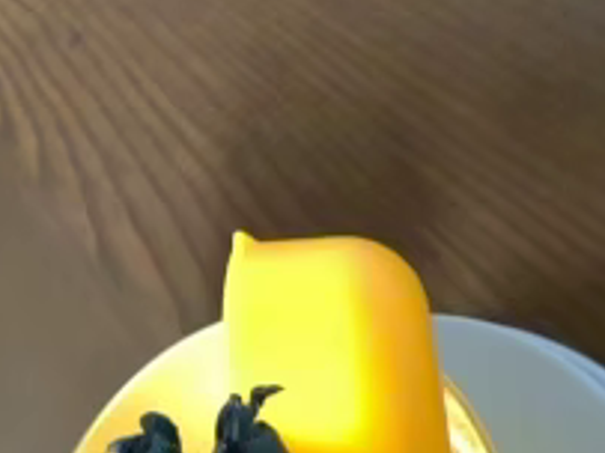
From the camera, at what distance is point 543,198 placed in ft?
1.007

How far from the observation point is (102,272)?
0.395 metres

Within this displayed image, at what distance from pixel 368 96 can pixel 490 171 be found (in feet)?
0.210

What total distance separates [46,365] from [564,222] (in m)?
0.209

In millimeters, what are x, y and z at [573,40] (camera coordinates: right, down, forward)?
(88, -62, 330)

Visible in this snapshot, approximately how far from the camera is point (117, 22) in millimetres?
482

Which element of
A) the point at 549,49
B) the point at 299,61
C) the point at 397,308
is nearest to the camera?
the point at 397,308

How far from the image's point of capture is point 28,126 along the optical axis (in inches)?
18.86

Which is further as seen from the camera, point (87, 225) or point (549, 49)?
point (87, 225)

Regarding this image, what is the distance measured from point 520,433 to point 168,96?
0.251 m

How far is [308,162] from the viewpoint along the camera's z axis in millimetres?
365

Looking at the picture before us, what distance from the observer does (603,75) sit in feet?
1.038

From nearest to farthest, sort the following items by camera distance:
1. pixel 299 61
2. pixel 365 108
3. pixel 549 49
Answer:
pixel 549 49
pixel 365 108
pixel 299 61

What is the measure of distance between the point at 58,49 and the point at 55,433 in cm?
22.3

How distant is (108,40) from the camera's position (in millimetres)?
479

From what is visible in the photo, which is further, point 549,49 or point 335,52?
point 335,52

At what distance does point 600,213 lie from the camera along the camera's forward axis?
29.4 centimetres

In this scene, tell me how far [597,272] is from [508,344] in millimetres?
55

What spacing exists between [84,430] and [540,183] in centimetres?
18.5

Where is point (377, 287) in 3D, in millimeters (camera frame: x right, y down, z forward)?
(11, 9, 148)

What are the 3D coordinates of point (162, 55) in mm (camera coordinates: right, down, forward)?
(-66, -81, 447)

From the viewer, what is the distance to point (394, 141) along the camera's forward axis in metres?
0.348
